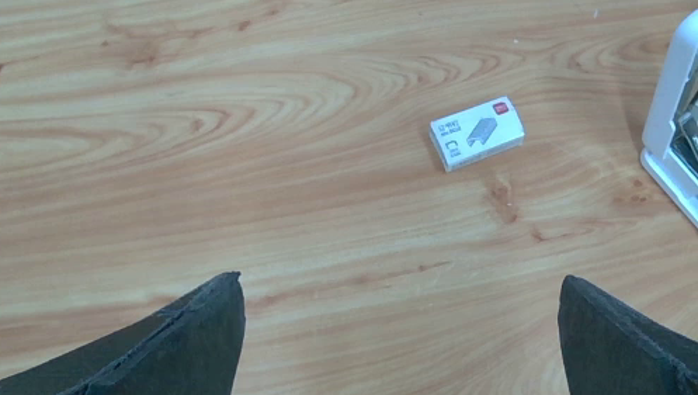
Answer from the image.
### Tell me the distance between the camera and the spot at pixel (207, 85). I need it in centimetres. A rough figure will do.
About 41 cm

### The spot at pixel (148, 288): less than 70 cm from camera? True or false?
True

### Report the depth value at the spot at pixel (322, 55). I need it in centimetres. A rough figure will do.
About 42 cm

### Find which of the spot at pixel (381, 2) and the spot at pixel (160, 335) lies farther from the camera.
The spot at pixel (381, 2)

